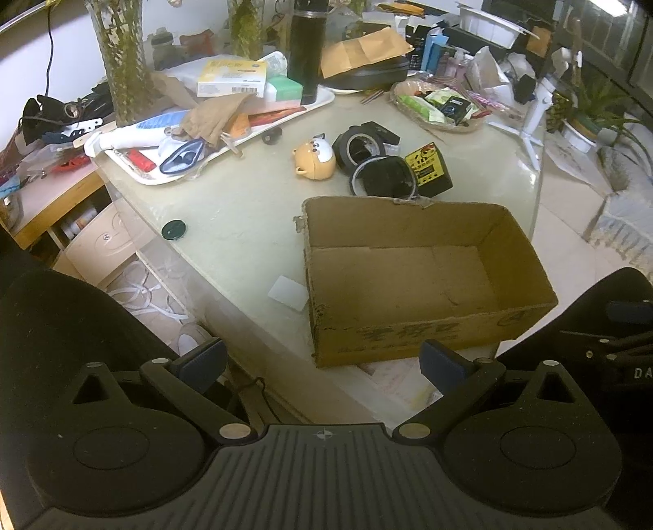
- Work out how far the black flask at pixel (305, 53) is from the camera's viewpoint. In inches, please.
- About 18.1 in.
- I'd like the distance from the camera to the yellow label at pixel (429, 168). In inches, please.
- About 15.1 in.
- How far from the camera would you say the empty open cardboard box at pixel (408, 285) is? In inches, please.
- About 12.3 in.
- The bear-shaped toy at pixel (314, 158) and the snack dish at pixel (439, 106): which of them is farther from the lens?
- The snack dish.
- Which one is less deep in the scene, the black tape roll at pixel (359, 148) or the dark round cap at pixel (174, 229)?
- The dark round cap.
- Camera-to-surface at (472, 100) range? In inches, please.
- About 24.6 in.
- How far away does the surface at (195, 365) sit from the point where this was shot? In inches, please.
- About 4.2 in.
